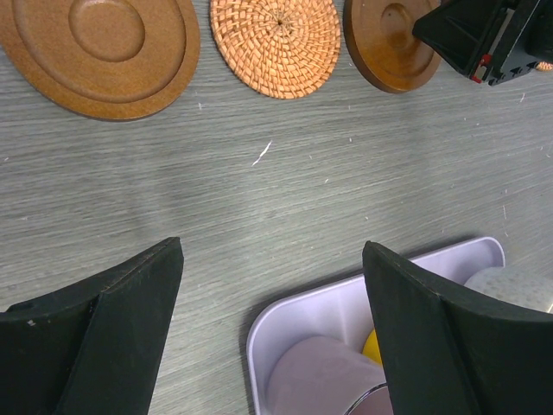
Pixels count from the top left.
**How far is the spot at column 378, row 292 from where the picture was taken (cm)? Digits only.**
12.8

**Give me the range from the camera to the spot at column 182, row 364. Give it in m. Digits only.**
0.238

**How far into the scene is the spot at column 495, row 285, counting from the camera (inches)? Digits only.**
12.4

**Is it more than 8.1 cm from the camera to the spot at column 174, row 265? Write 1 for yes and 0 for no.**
1

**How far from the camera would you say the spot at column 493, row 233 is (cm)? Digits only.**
38.5

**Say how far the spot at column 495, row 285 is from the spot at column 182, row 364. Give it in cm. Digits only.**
28.5

